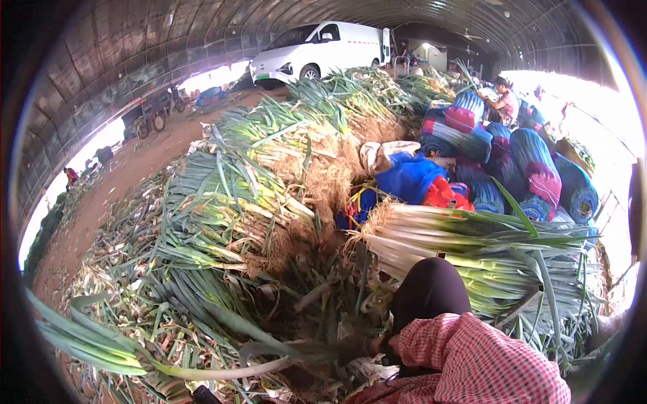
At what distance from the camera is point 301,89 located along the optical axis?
1.421 meters

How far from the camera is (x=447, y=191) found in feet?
2.895

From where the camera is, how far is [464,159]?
1.323m

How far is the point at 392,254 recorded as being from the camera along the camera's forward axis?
676 millimetres

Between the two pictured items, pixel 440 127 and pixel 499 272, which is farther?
pixel 440 127

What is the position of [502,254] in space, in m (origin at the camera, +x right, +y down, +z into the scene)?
(0.491, 0.130, 0.425)

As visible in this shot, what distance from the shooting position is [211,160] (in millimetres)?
965

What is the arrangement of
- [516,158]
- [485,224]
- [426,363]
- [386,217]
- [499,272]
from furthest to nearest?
[516,158]
[386,217]
[485,224]
[499,272]
[426,363]

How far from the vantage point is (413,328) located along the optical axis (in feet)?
1.190

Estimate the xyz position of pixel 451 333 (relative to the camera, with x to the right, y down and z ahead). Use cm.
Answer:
(21.9, 22.5, 27.5)

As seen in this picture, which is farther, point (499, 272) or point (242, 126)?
point (242, 126)

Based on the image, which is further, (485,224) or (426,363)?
(485,224)

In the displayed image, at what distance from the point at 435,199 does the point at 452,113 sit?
777 millimetres

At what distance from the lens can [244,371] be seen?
1.102 feet

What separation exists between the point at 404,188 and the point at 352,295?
60.9 centimetres

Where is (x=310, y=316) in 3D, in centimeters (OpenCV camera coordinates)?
(-7.7, 43.1, 73.9)

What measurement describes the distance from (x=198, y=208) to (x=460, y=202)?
54.89 inches

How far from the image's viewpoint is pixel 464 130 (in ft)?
3.949

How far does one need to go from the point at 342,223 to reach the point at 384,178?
1.160ft

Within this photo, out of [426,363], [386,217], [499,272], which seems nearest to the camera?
[426,363]

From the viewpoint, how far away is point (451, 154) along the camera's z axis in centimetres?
136.5

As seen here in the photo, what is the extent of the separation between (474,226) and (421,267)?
287 millimetres

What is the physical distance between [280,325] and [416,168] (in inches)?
40.06
